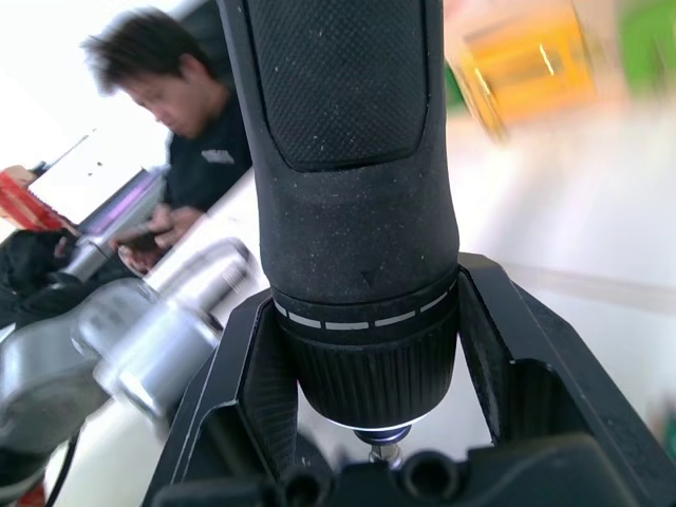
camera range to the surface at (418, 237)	0.067 meters.
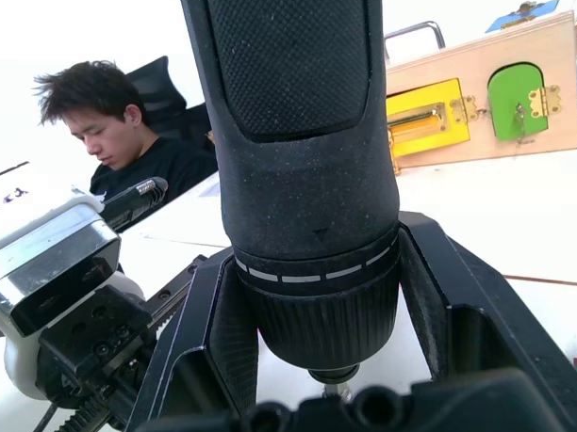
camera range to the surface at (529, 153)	0.360 meters.
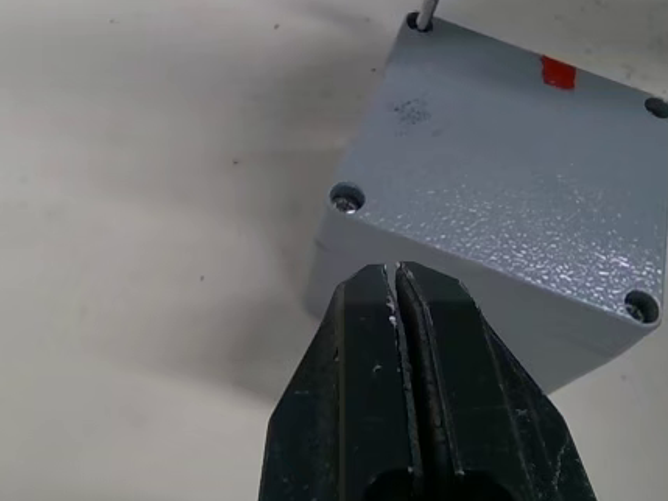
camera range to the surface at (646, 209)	0.141 meters.
